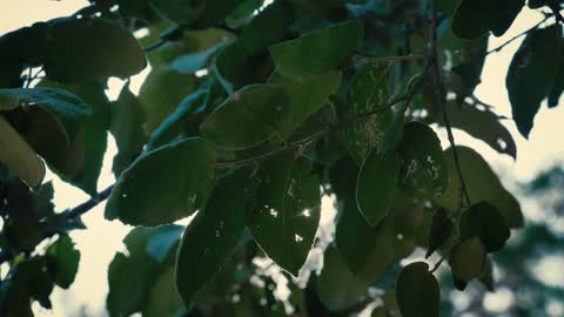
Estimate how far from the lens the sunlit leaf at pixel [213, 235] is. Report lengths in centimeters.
68.8 cm
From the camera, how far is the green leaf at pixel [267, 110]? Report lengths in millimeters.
679 mm
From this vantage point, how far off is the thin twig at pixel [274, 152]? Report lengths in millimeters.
705 mm
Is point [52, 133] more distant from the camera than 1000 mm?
no
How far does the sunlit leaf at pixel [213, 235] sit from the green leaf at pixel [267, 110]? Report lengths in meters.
0.079 m
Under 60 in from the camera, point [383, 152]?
yes
